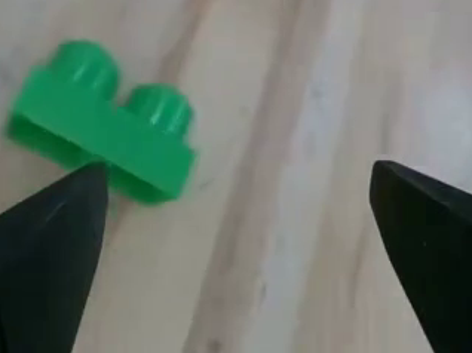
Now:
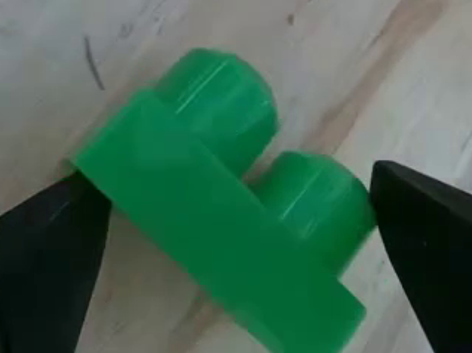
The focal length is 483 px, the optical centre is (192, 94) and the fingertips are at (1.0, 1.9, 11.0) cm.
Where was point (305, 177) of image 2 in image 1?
[160, 97]
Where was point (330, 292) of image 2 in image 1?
[179, 150]
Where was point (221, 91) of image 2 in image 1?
[96, 61]
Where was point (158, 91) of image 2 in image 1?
[49, 67]
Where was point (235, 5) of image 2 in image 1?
[83, 10]
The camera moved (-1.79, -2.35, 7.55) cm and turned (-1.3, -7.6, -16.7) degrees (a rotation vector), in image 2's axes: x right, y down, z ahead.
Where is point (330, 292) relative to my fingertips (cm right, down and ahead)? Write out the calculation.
Match in image 1: (179, 150)
Lens distortion: small
Without the rotation = (179, 150) rotated by (1.3, 7.6, 16.7) degrees = (228, 142)
Shift in y = 142 - 292 = -150 px
Pixels from centre = 142 - 94 = 48 px
Depth = (focal length * move down - pixels from centre * move ahead) / shift = (483 * (-2.35) - 48 * 7.55) / (-150) = (-1135.05 - 362.4) / (-150) = -1497.45 / (-150) = 10.0 cm
Right of the camera = (x - centre x) * depth / focal length = (330 - 192) * 10.0 / 483 = 2.9 cm
Down from the camera = (y - centre y) * depth / focal length = (292 - 94) * 10.0 / 483 = 4.1 cm
From the fingertips = (right, down, depth) - fingertips = (2.9, 4.1, 10.0) - (1.0, 1.9, 11.0) = (1.9, 2.2, -1.0) cm
Would closing now pinch that exact spot? maybe
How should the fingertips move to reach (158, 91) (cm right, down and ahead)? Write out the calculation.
Match in image 1: (49, 67)
Lens distortion: small
Without the rotation = (49, 67) rotated by (1.3, 7.6, 16.7) degrees = (130, 27)
Shift in y = 27 - 91 = -64 px
Pixels from centre = 27 - 94 = -67 px
Depth = (focal length * move down - pixels from centre * move ahead) / shift = (483 * (-2.35) - (-67) * 7.55) / (-64) = (-1135.05 - (-505.85)) / (-64) = -629.2 / (-64) = 9.8 cm
Right of the camera = (x - centre x) * depth / focal length = (158 - 192) * 9.8 / 483 = -0.7 cm
Down from the camera = (y - centre y) * depth / focal length = (91 - 94) * 9.8 / 483 = -0.1 cm
From the fingertips = (right, down, depth) - fingertips = (-0.7, -0.1, 9.8) - (1.0, 1.9, 11.0) = (-1.7, -2.0, -1.2) cm
Would closing now pinch that exact spot? no
